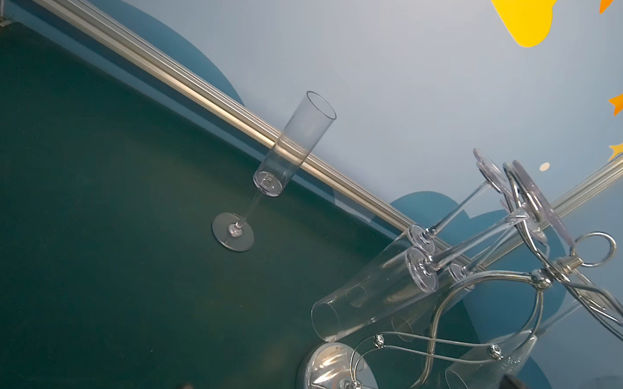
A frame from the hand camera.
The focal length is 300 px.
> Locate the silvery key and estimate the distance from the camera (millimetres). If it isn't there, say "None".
None
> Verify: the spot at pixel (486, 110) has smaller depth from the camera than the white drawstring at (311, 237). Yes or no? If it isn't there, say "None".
None
> Where in the image can you see an upright flute? If it isn't there, say "None".
(290, 158)
